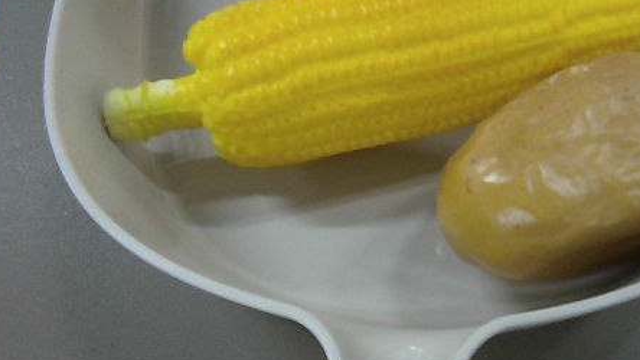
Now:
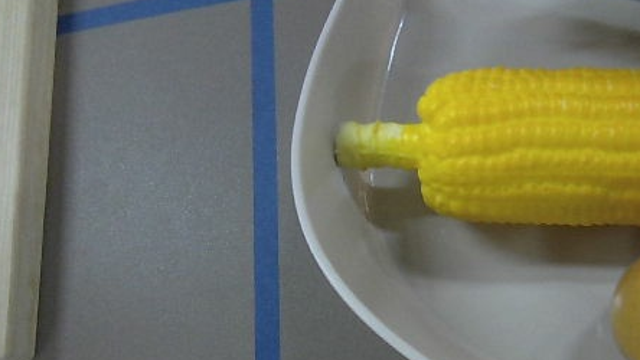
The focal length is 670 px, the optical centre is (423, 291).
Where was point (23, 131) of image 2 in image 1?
out of view
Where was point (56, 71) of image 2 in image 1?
out of view
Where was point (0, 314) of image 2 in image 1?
out of view
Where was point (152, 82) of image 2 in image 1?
out of view
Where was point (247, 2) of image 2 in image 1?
out of view
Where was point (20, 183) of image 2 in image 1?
out of view
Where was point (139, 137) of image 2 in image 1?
out of view
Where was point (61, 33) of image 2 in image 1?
out of view
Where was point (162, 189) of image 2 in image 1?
out of view
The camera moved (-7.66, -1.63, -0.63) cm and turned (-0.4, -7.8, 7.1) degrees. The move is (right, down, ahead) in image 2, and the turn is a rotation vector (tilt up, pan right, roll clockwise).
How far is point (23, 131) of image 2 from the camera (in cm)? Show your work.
In image 1: out of view, so can't triangulate
Depth ≈ 27.8 cm
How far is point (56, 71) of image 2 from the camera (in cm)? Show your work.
In image 1: out of view, so can't triangulate
Depth ≈ 29.7 cm
